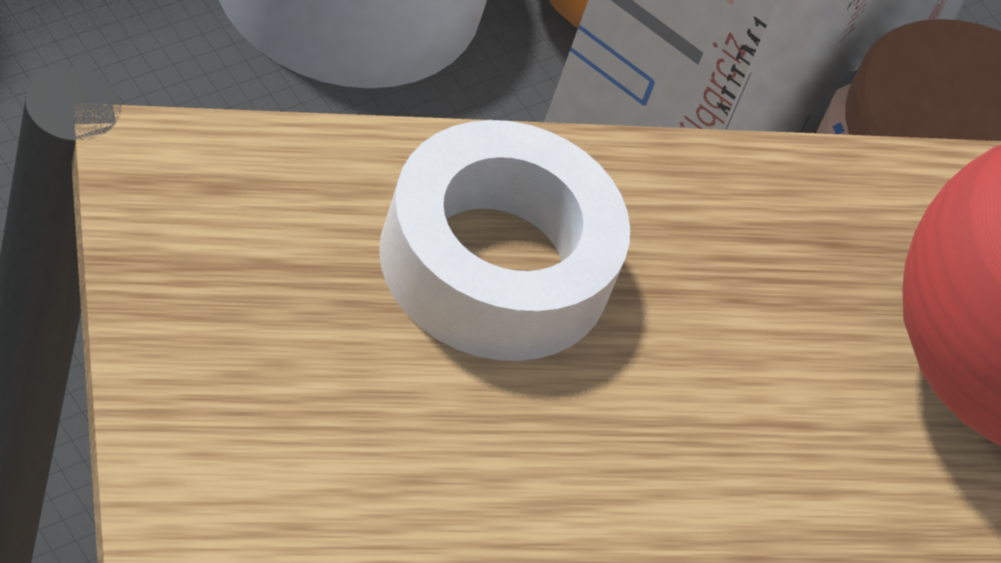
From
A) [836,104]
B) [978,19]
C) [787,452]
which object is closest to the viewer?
[787,452]

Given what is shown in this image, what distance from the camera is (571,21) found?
42.97 inches

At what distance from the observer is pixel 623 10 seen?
895 millimetres

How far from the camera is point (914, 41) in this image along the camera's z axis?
94.7cm

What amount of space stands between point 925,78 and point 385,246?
29.0 cm

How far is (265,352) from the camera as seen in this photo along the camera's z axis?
26.81 inches

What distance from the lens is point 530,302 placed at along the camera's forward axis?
68.1cm

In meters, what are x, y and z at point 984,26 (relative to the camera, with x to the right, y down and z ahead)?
(0.148, -0.078, 0.958)

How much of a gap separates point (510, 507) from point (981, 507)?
10.9cm

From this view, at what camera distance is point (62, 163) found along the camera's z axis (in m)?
0.711

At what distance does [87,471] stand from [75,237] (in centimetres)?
23.3

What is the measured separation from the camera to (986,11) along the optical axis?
3.822ft

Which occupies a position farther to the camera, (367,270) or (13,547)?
(13,547)

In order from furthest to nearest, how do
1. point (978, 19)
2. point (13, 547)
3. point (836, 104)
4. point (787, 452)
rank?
1. point (978, 19)
2. point (836, 104)
3. point (13, 547)
4. point (787, 452)

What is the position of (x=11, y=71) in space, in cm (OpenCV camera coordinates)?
(-16.3, -7.0, 104.4)

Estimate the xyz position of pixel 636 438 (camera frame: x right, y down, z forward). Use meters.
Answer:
(0.030, 0.035, 0.689)

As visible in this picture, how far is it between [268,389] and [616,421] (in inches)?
3.06

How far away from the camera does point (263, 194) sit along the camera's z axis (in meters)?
0.707

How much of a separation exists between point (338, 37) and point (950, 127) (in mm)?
228

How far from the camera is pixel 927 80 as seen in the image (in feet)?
3.079

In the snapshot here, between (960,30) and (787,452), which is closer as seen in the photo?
(787,452)

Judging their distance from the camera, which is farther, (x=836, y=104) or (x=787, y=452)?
(x=836, y=104)

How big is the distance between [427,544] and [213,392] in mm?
57
